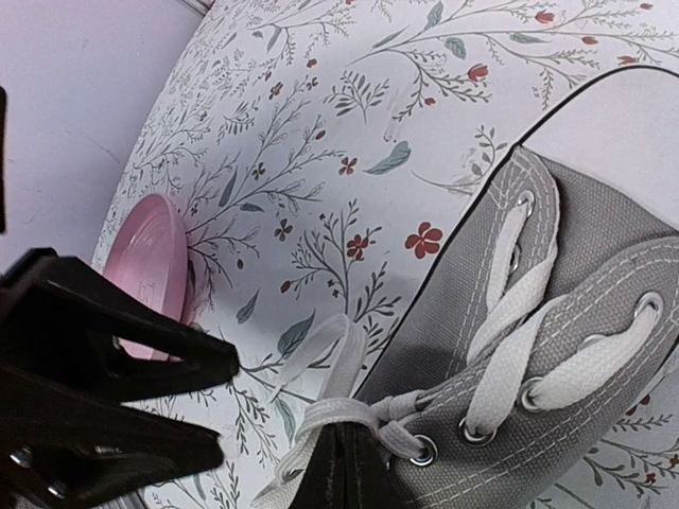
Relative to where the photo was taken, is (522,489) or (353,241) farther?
(353,241)

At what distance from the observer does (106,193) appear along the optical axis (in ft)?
1.871

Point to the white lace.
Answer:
[328,408]

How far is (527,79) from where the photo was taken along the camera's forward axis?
0.142 meters

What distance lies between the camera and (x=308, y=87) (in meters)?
0.246

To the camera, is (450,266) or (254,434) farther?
(254,434)

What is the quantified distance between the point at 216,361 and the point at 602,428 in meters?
0.118

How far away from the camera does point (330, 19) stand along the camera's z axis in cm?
26.3

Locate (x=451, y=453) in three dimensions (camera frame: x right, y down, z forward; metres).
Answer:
(0.027, 0.049, 0.076)

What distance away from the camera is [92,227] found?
0.562 meters

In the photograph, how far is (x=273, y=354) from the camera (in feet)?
0.627

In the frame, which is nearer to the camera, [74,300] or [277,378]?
[74,300]

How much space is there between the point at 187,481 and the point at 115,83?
658 mm

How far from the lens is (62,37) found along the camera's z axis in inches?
16.98

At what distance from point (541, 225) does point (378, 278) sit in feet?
0.292

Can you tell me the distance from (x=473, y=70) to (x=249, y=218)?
0.168 m

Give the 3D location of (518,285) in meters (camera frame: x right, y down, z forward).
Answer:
(0.045, 0.009, 0.084)

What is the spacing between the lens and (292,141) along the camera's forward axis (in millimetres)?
237
